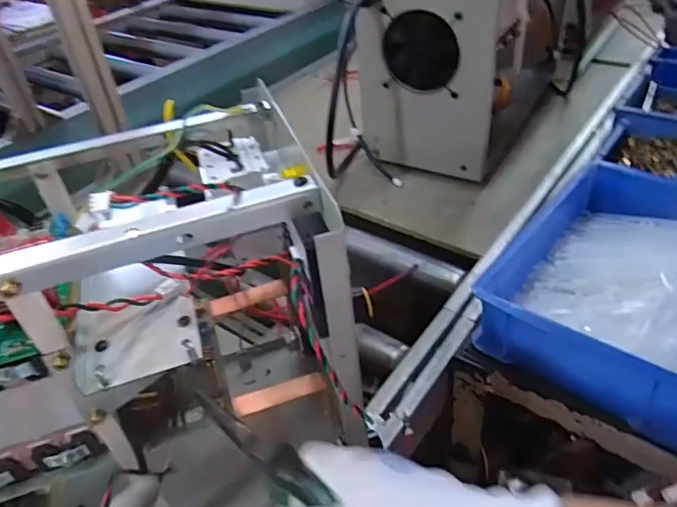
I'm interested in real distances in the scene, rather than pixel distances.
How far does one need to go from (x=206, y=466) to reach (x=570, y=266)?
16.66 inches

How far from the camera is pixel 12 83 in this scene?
105.1cm

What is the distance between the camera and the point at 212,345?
1.366ft

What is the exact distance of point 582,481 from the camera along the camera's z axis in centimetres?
76.7

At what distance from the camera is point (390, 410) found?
52.7 cm

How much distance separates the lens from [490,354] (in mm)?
537

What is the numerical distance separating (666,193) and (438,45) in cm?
33.8

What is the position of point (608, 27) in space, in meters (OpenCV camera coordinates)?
(0.646, -0.544, 1.241)

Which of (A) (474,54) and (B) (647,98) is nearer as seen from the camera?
(A) (474,54)

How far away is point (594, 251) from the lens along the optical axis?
0.59 metres

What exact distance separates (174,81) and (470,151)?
0.88 metres

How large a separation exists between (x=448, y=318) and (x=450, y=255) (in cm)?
12.8

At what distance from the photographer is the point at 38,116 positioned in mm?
1083

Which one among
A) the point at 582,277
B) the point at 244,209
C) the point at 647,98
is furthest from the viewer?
the point at 647,98

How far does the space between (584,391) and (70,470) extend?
16.43 inches

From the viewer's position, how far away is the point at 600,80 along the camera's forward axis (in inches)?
43.38

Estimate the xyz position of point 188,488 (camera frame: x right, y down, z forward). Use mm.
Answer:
(-127, 199, 450)

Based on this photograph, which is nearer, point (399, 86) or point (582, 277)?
point (582, 277)

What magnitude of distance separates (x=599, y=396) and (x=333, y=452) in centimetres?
28.9

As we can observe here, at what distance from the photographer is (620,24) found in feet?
4.04

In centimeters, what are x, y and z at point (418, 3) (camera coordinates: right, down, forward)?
(10.4, -32.9, 67.3)

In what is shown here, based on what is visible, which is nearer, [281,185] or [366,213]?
[281,185]

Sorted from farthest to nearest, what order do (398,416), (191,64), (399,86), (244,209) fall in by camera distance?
(191,64), (399,86), (398,416), (244,209)
